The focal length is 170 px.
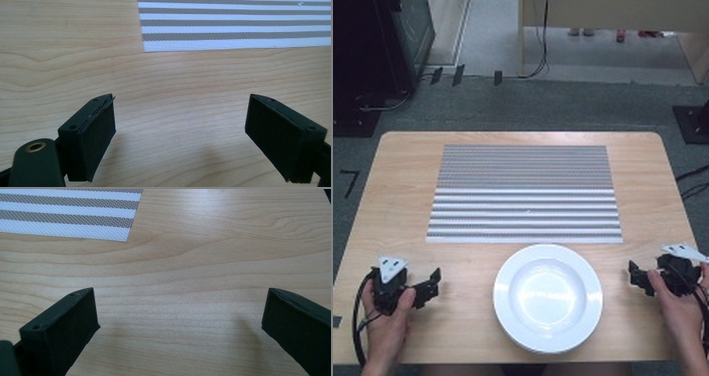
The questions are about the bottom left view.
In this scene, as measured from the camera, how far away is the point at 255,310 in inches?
4.30

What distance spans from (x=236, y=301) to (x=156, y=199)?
0.12m

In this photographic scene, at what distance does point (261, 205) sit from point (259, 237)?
3.8 centimetres

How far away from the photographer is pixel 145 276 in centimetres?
12.3

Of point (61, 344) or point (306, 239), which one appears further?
point (306, 239)

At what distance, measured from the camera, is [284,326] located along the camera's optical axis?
2.83 inches

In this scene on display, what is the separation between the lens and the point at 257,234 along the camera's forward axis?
0.450ft

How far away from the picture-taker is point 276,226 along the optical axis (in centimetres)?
14.0

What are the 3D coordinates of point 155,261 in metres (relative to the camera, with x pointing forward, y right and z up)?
(0.128, -0.008, 0.015)

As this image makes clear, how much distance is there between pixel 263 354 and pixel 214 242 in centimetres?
8.5

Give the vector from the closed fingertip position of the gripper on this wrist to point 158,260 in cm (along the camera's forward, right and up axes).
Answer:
(1.6, -1.4, 2.3)

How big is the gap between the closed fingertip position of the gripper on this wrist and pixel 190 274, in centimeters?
1.9

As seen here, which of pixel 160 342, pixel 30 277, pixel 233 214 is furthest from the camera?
pixel 233 214

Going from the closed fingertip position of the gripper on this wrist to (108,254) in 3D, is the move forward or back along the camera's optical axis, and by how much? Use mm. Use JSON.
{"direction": "forward", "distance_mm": 20}

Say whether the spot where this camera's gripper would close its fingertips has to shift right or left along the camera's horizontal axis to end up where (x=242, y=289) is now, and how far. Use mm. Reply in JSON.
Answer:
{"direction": "right", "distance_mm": 45}

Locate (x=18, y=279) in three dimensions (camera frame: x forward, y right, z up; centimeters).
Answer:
(12.5, -10.9, 0.2)

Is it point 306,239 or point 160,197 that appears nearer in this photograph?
point 306,239

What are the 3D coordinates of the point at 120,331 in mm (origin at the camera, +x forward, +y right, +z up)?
(106, -28, -31)

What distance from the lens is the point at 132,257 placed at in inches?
5.16

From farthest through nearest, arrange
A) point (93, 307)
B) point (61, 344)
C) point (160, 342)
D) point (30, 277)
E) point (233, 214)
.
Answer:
point (233, 214) → point (30, 277) → point (160, 342) → point (93, 307) → point (61, 344)

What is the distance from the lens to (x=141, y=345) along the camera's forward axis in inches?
4.01

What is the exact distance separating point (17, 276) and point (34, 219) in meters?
0.06

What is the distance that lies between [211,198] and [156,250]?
77 millimetres

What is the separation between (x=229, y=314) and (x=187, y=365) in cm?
4.1

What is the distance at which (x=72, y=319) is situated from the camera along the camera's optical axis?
2.62 inches

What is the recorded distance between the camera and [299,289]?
0.377ft
